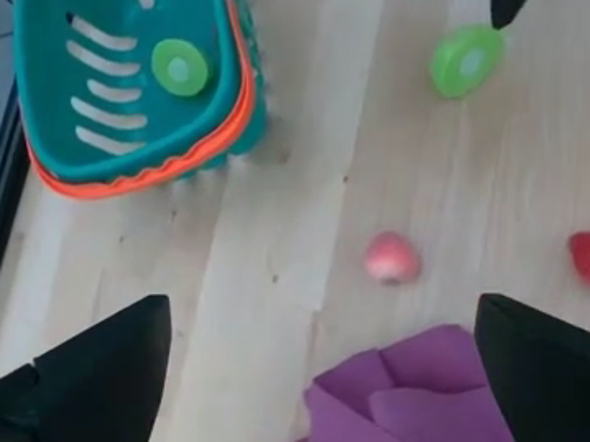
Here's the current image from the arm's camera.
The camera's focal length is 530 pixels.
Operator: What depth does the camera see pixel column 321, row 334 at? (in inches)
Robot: 13.8 inches
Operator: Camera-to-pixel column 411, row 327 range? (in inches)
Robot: 13.0 inches
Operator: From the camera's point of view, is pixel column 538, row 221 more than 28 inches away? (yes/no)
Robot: no
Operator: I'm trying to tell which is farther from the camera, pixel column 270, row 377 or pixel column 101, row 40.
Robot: pixel column 101, row 40
